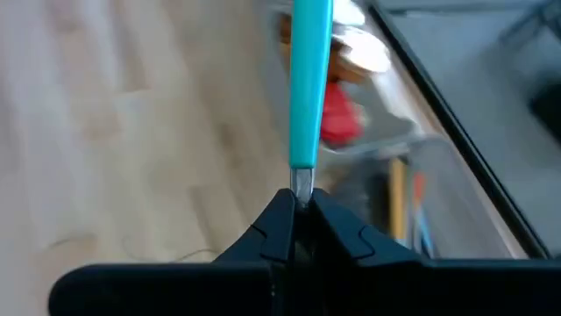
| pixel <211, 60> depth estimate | 0.373 metres. |
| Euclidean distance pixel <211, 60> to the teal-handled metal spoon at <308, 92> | 0.311 metres. |
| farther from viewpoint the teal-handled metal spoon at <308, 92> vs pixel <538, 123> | Pixel <538, 123>. |
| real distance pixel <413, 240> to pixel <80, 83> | 0.409 metres. |
